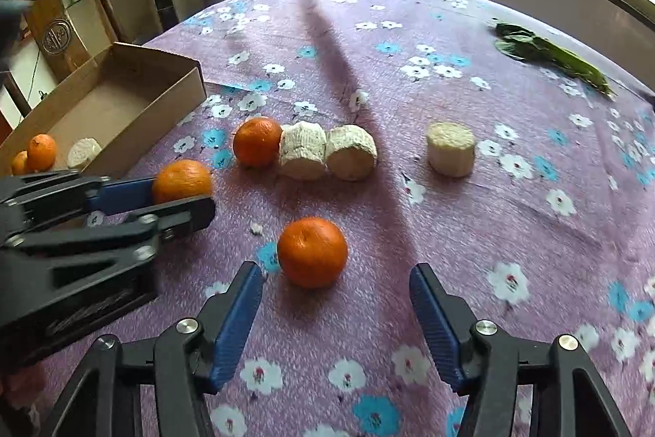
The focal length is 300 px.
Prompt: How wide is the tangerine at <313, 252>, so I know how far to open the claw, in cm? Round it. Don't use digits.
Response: three centimetres

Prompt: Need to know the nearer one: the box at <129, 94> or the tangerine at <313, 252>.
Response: the tangerine

